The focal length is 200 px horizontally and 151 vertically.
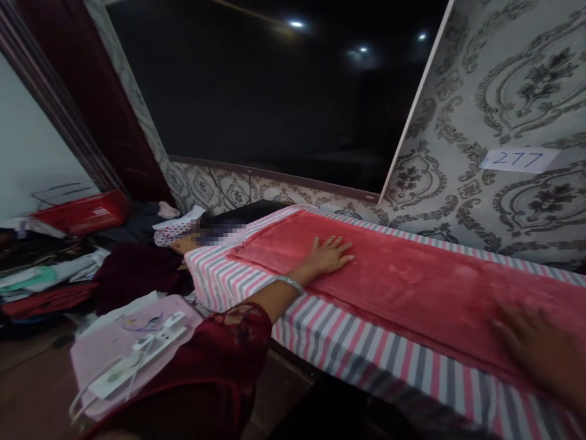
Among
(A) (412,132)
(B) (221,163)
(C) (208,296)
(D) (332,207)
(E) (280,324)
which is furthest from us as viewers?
(B) (221,163)

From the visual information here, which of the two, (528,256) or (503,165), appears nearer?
(503,165)

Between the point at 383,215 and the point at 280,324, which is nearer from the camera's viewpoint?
the point at 280,324

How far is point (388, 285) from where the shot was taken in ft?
1.415

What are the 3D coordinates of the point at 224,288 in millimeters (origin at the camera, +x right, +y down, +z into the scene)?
(-170, 226, 514)

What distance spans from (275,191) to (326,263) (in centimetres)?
67.6

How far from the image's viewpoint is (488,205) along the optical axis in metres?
0.540

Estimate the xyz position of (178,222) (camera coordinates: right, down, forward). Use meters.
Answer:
(-0.743, 0.022, 1.376)

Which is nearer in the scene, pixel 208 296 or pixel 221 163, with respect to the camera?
pixel 208 296

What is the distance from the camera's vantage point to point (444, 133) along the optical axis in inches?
19.72

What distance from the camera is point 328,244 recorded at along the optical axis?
528mm

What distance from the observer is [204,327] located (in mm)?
266

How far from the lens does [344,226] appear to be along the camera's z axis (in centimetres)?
67.3

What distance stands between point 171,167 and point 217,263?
4.384ft

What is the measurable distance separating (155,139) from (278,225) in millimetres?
1262

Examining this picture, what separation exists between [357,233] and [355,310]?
0.311 meters

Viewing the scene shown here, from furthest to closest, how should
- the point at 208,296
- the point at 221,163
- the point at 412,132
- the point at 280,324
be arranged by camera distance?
the point at 221,163
the point at 208,296
the point at 412,132
the point at 280,324

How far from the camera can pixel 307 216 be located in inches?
28.80

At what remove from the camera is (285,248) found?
0.576m

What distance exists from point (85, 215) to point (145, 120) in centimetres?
82.6

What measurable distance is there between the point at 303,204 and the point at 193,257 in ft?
1.748

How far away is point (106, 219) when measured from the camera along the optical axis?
1362mm

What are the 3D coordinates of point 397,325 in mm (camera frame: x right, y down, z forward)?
(200, 264, 356)
